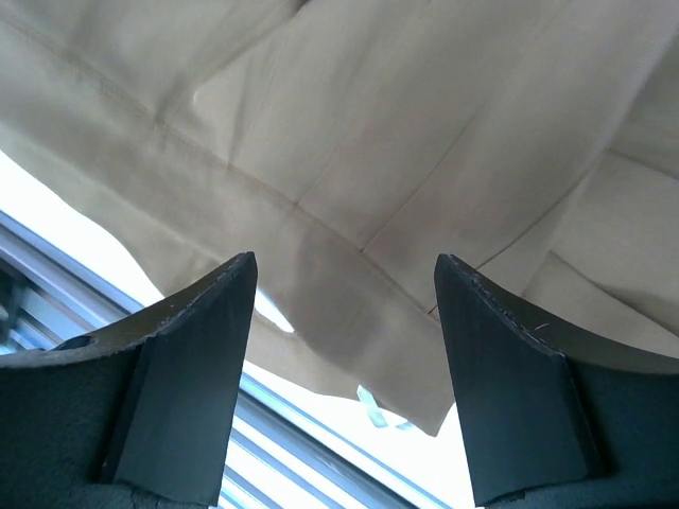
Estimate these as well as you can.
Please tell me whether the point at (63,210) or the point at (253,441) is farther from the camera.
The point at (63,210)

Need depth of the point at (453,111) from the camera. Round it.
Approx. 18 cm

camera to the point at (654,112) distance pls
Round it.
Approx. 15 cm

The point at (99,402) closer than 3 cm to the lens? Answer yes or no.
No

Check which of the point at (32,326) and the point at (419,486) is farther from the camera.
The point at (32,326)

How long would a straight line from the point at (419,486) to the point at (99,402) be? Round it.
Approx. 23 cm

